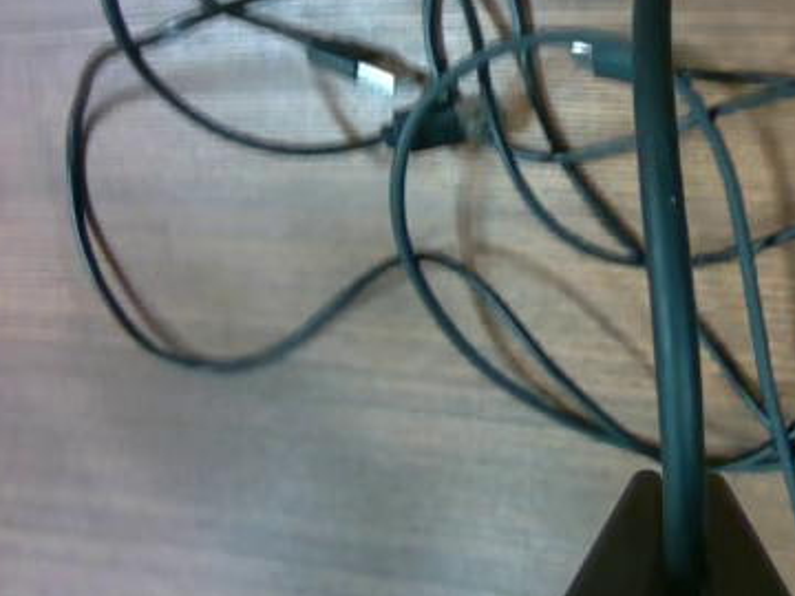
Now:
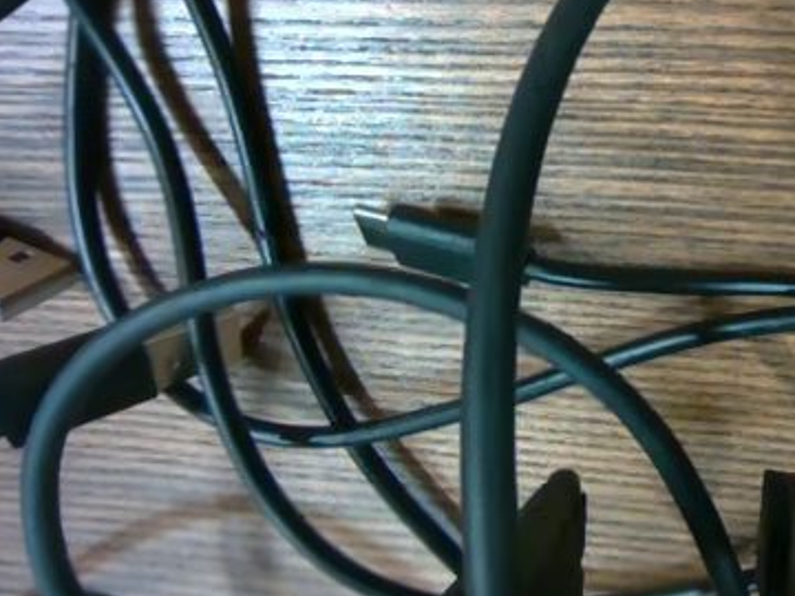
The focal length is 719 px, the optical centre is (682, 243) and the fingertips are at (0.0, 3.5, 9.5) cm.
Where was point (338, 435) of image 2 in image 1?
[558, 154]
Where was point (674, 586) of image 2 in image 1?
[730, 248]
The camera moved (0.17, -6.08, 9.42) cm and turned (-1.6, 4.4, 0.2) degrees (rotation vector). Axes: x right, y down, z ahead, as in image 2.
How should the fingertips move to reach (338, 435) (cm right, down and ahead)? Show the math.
In image 1: (558, 154)
Lens distortion: small
Corrected for the turn = (558, 154) rotated by (1.6, -4.4, -0.2) degrees = (499, 132)
Parallax in y = 132 - 435 = -303 px
Pixels from centre = 132 - 243 = -111 px
Depth = (focal length · move down - pixels from centre · move ahead) / parallax = (719 · (-6.08) - (-111) · 9.42) / (-303) = (-4371.52 - (-1045.62)) / (-303) = -3325.9 / (-303) = 11.0 cm
Right of the camera = (x - centre x) · depth / focal length = (338 - 682) · 11.0 / 719 = -5.3 cm
Down from the camera = (y - centre y) · depth / focal length = (435 - 243) · 11.0 / 719 = 2.9 cm
From the fingertips = (right, down, depth) - fingertips = (-5.3, 2.9, 11.0) - (0.0, 3.5, 9.5) = (-5.3, -0.6, 1.5) cm
Is that point where the fingertips would close? no
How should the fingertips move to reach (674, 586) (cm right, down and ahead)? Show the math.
In image 1: (730, 248)
Lens distortion: small
Corrected for the turn = (730, 248) rotated by (1.6, -4.4, -0.2) degrees = (675, 228)
Parallax in y = 228 - 586 = -358 px
Pixels from centre = 228 - 243 = -15 px
Depth = (focal length · move down - pixels from centre · move ahead) / parallax = (719 · (-6.08) - (-15) · 9.42) / (-358) = (-4371.52 - (-141.3)) / (-358) = -4230.22 / (-358) = 11.8 cm
Right of the camera = (x - centre x) · depth / focal length = (674 - 682) · 11.8 / 719 = -0.1 cm
Down from the camera = (y - centre y) · depth / focal length = (586 - 243) · 11.8 / 719 = 5.6 cm
From the fingertips = (right, down, depth) - fingertips = (-0.1, 5.6, 11.8) - (0.0, 3.5, 9.5) = (-0.1, 2.1, 2.3) cm
Is that point where the fingertips would close? no
